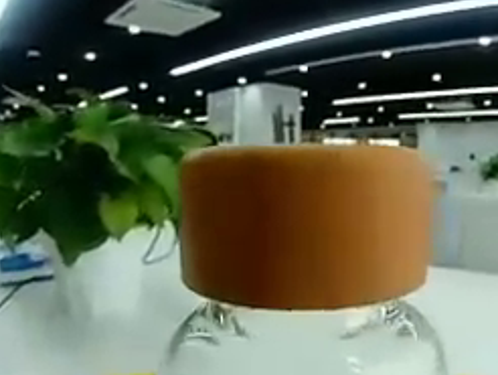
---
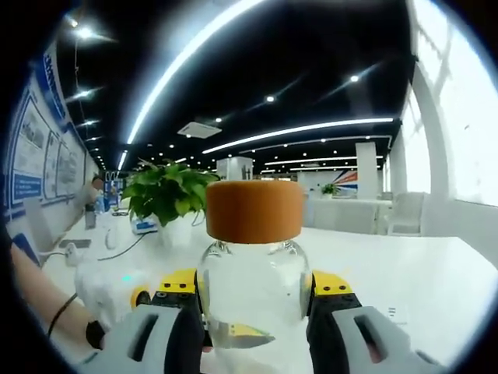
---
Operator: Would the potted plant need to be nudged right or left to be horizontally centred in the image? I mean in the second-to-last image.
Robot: Right.
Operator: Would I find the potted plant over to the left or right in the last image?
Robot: Left.
